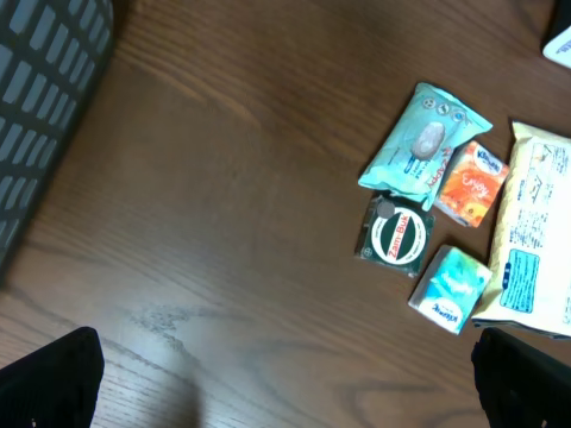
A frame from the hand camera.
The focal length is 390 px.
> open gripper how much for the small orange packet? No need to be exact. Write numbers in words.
Two inches
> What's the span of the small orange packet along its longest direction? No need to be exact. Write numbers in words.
Three inches
